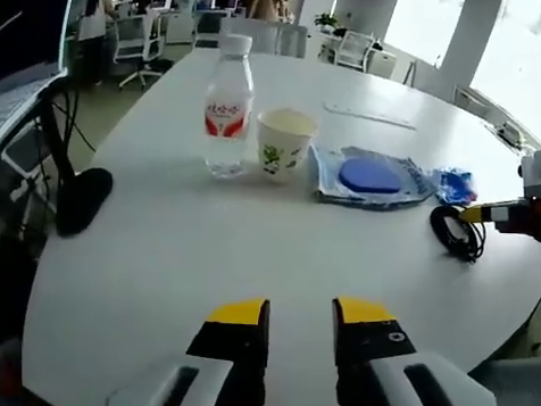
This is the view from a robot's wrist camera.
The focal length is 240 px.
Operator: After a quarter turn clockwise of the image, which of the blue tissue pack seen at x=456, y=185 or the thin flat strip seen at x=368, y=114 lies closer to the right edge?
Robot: the thin flat strip
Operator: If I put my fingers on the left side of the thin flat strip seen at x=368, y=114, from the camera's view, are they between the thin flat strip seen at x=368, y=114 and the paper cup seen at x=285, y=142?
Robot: yes
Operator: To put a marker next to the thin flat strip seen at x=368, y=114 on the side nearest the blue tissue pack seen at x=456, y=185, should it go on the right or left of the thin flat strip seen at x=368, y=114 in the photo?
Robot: right
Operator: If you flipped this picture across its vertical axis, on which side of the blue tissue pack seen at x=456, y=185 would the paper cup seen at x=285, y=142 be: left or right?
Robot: right
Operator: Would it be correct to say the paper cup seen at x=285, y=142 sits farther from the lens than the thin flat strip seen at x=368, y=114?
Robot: no
